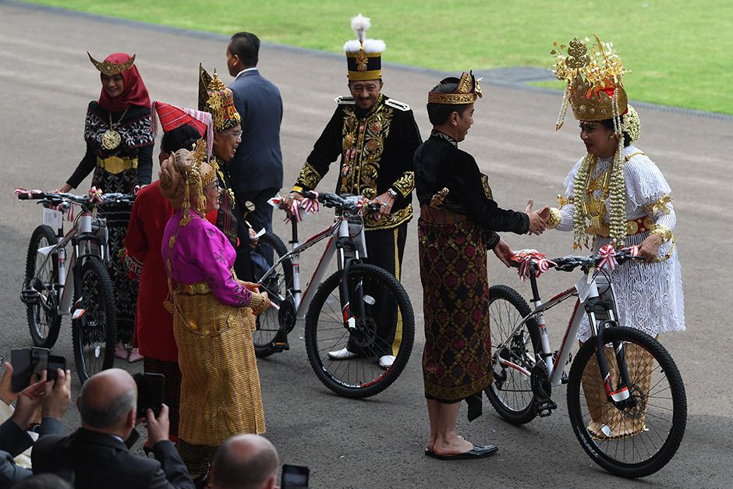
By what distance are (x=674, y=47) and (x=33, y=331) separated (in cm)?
2892

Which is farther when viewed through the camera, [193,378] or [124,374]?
[193,378]

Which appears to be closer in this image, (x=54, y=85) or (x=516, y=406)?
(x=516, y=406)

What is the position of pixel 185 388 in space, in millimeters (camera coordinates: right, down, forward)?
(-873, 691, 11773)

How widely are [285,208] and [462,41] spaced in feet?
98.1

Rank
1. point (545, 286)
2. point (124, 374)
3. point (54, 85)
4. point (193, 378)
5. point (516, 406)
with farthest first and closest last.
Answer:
point (54, 85), point (545, 286), point (516, 406), point (193, 378), point (124, 374)

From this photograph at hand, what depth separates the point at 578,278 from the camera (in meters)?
19.5

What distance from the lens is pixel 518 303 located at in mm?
13922

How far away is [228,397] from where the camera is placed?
11.6m

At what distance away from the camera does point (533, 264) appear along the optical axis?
12.8 meters

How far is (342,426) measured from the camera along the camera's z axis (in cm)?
1391

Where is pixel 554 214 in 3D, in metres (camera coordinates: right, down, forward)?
(1.02, -0.16, 13.34)

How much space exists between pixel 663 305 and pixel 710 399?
5.30 feet

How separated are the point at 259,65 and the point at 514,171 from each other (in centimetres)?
1280

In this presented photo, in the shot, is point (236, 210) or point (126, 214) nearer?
point (236, 210)

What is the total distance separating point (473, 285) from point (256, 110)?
544 cm

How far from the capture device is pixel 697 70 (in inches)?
1554

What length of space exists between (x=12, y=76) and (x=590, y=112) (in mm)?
25494

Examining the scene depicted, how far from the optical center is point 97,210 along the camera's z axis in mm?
15609

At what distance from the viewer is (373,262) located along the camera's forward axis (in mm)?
15945

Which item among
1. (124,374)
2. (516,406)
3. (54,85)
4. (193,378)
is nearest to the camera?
(124,374)

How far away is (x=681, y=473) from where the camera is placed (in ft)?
40.9

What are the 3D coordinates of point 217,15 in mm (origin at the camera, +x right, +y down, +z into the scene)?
(-3091, -4746, 50625)
